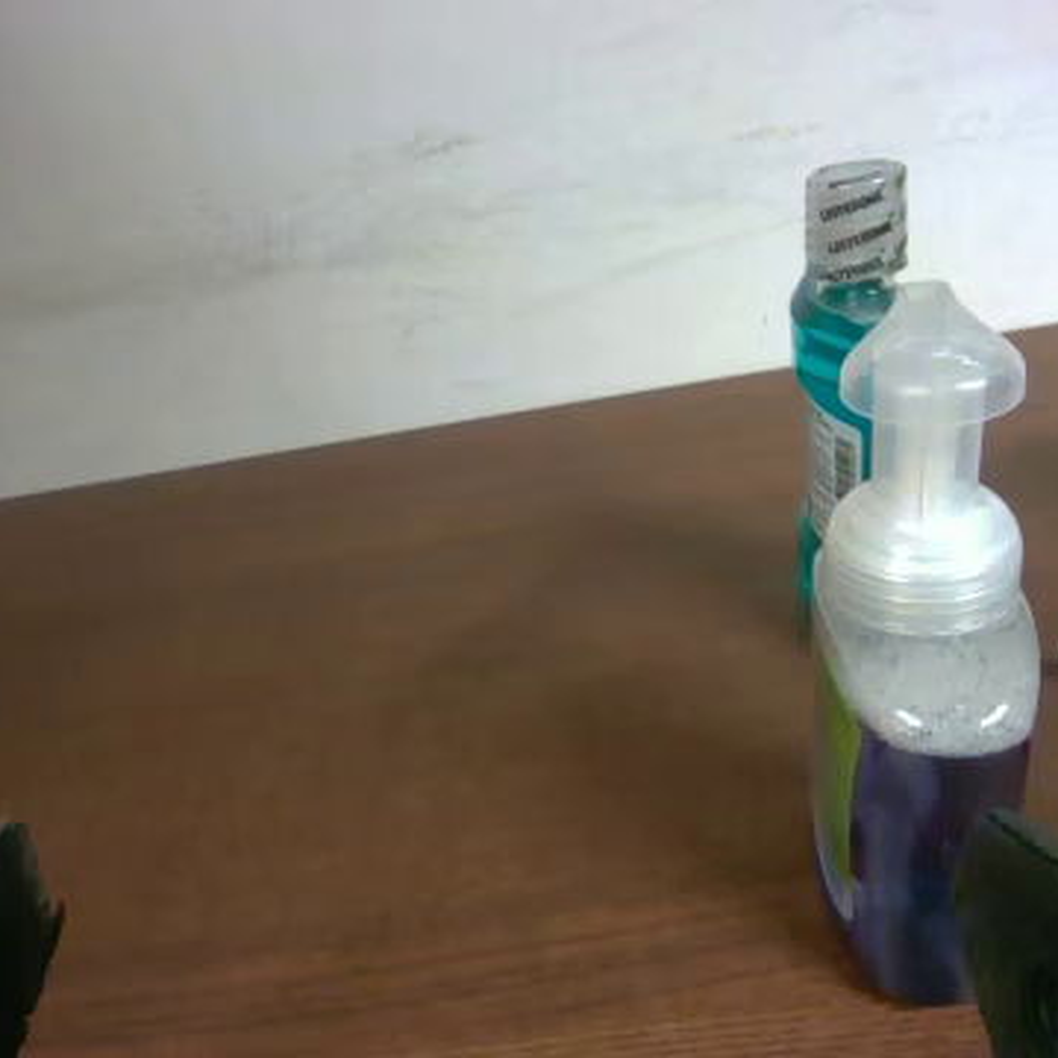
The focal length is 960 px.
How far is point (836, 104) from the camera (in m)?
0.541
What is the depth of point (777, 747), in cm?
32.6
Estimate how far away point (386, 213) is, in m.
0.575
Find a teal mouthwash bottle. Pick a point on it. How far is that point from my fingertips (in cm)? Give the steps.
Where the fingertips would meet: pixel (501, 868), depth ~ 9.5 cm
Teal mouthwash bottle: pixel (856, 189), depth ~ 31.0 cm
Ahead = object depth - fingertip depth = 31.0 - 9.5 = 21.5 cm
Right of the fingertips ~ 11.4 cm
Down from the fingertips ~ -14.5 cm
Straight-line distance = sqrt(ahead**2 + right**2 + down**2) = sqrt(21.5**2 + 11.4**2 + (-14.5)**2) = 28.3 cm
